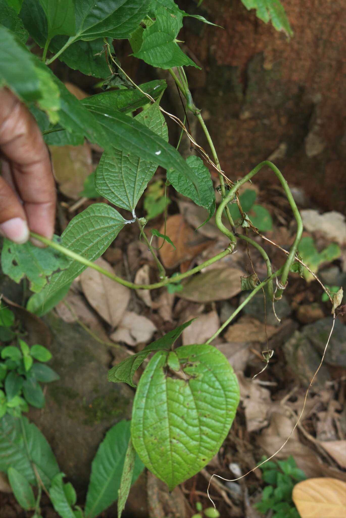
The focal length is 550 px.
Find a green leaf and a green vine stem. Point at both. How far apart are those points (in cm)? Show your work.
Green leaf: at (183, 412), depth: about 38.7 cm
Green vine stem: at (123, 281), depth: about 38.8 cm
Gap in the image plane: about 10.1 cm
Depth gap = 38.8 - 38.7 = 0.1 cm
Total distance = sqrt(gap in the image plane^2 + depth gap^2) = sqrt(10.1^2 + 0.1^2) = 10.1 cm
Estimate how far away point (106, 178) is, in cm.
46.2
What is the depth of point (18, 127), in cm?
36.4
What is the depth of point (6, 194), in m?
0.384
